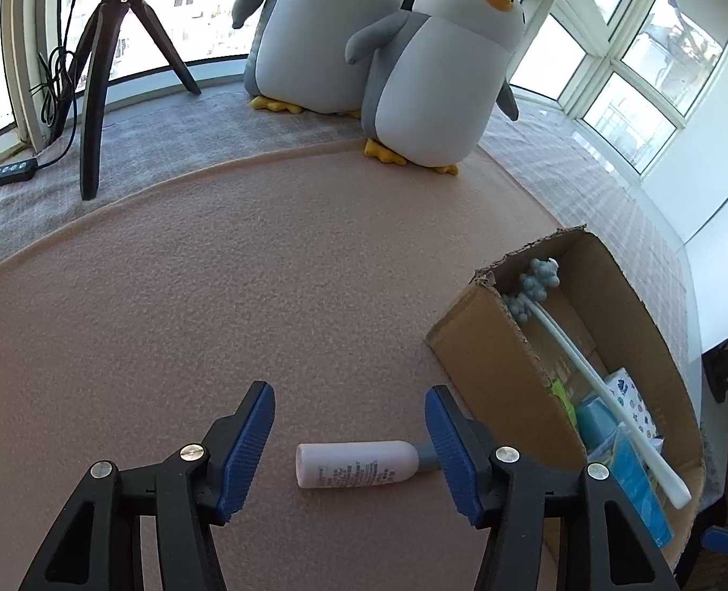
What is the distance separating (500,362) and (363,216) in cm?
14.6

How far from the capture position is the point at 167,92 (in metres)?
0.275

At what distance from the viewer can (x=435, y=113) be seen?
24.2 cm

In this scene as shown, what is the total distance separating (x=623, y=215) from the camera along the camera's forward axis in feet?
1.749

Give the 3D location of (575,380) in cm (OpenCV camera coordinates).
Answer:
(16.4, 6.5, 20.9)

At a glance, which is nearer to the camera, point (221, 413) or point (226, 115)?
point (221, 413)

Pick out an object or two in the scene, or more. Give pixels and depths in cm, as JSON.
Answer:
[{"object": "small white bottle", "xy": [356, 464], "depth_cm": 12.7}, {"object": "counter", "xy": [188, 311], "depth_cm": 16.0}]

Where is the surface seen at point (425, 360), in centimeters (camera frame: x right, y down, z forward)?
(3.6, 3.8, 18.8)

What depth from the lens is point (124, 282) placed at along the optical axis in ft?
0.507

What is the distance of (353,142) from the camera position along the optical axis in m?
0.296

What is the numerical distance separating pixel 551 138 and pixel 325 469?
82.3 centimetres

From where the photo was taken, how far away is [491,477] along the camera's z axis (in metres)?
0.071

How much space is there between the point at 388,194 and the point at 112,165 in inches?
9.50

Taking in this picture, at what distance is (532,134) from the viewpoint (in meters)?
0.566

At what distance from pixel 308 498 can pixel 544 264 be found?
0.601 ft

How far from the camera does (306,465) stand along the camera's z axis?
0.121 m

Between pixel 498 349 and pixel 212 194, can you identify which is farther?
pixel 212 194

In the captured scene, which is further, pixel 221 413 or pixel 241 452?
pixel 221 413
